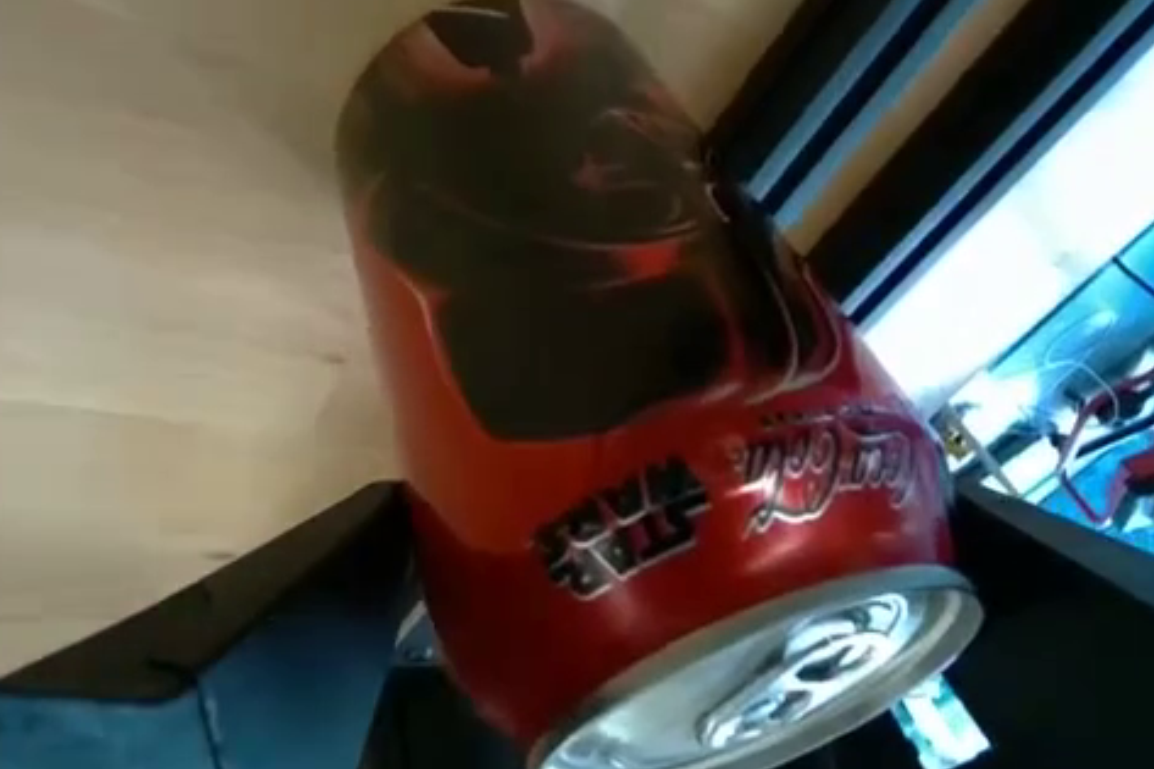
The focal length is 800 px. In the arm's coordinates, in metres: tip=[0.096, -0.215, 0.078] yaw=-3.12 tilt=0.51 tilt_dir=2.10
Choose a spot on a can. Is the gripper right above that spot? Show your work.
Can: at (698, 599)
Spot straight below the gripper: (667, 530)
Offset right in the image: about -0.008 m (as if seen from straight overhead; perspective puts the point's pixel right of the landing spot)
Offset up in the image: about 0.028 m (as if seen from straight overhead; perspective puts the point's pixel below the landing spot)
Image right, in the arm's axes = (cos(yaw), sin(yaw)) = (cos(-3.12), sin(-3.12)) = (-1.000, -0.022)
Image up, in the arm's axes = (-sin(yaw), cos(yaw)) = (0.022, -1.000)
Move = offset right * image right + offset up * image up = -0.008 * (-1.000, -0.022) + 0.028 * (0.022, -1.000) = (0.009, -0.028) m
Goal = tip + move = (0.096, -0.215) + (0.009, -0.028) = (0.105, -0.243) m
Distance to move = sqrt(0.009^2 + (-0.028)^2) = 0.029 m
Lined up (within 0.02 m)? 0.029 >= 0.02, so no
